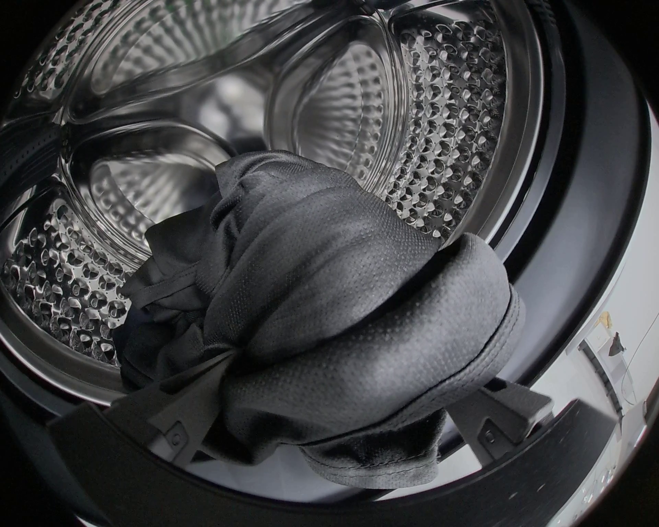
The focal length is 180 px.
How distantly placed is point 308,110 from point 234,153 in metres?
0.106

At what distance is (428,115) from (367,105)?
0.095 m

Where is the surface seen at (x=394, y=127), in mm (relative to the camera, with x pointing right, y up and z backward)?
(111, 228, -243)

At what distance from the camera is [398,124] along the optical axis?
0.237 meters

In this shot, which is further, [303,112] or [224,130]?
[303,112]

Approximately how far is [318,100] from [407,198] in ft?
0.641

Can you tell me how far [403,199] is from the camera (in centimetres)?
27.2

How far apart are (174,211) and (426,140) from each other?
369 mm

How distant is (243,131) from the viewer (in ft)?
0.512

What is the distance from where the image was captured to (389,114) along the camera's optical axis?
23.1cm

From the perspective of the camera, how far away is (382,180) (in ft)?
1.003

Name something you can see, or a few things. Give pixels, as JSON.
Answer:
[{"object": "drum", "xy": [446, 102]}, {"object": "dark garment", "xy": [330, 295]}]

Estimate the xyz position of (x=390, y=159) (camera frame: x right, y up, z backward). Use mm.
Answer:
(109, 184, -278)

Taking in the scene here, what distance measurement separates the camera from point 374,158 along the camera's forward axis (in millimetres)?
289

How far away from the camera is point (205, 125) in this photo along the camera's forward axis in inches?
5.40

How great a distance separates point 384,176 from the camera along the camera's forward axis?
30.0cm
